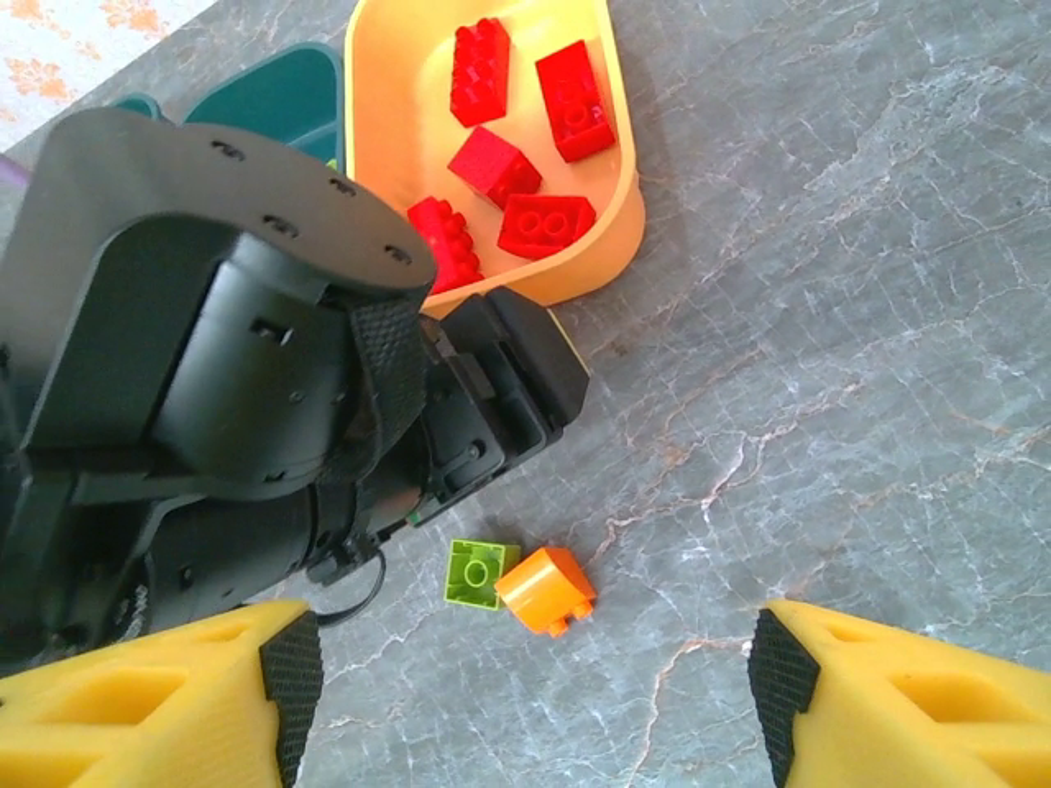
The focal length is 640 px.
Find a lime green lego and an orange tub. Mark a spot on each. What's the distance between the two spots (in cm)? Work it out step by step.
Lime green lego: at (480, 565), depth ≈ 33.1 cm
Orange tub: at (403, 130), depth ≈ 43.1 cm
Offset across the image ≈ 27.2 cm
Depth offset = 43.1 - 33.1 = 10.0 cm
Distance = √(offset across the image² + depth offset²) = √(27.2² + 10.0²) = 29.0 cm
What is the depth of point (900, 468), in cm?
27.5
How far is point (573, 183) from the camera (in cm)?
37.6
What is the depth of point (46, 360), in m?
0.10
